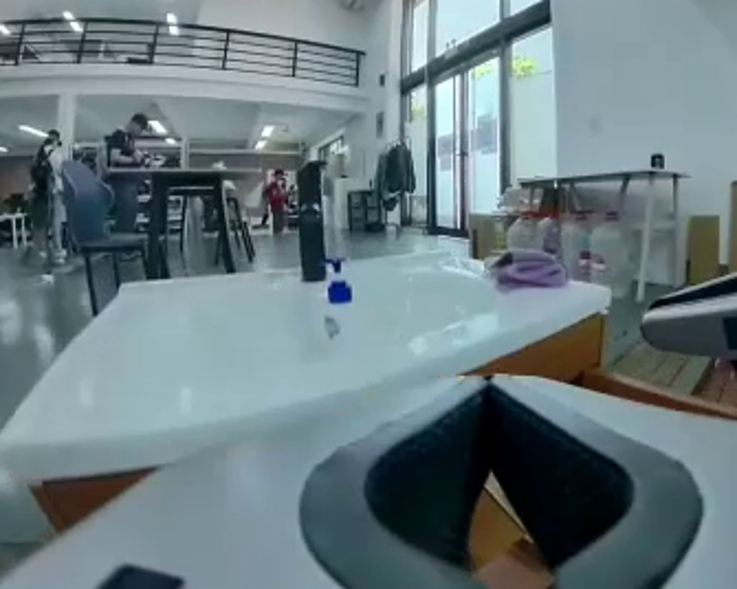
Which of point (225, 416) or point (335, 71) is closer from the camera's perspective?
point (225, 416)

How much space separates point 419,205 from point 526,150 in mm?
2369

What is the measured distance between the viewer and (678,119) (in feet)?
4.36

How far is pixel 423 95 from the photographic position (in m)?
4.50

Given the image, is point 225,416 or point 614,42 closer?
point 225,416

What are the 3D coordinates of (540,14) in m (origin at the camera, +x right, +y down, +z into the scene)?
(1.565, -2.793, 2.232)

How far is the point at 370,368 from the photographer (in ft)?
0.90

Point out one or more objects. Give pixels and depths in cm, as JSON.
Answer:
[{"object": "blue-capped spray bottle", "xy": [335, 302], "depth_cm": 43.5}, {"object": "purple cloth", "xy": [531, 273], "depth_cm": 41.5}]

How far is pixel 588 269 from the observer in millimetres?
1801

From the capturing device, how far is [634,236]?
155.7cm

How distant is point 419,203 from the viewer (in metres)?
5.18

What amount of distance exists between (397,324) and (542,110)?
3.41 metres

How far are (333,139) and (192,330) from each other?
23.678 feet

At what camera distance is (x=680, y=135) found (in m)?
1.35

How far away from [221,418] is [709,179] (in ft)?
8.30

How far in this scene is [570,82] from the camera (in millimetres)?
1995

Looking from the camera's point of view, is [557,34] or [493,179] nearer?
[557,34]

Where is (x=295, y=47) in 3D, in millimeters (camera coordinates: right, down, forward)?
(-1615, -4324, 5167)
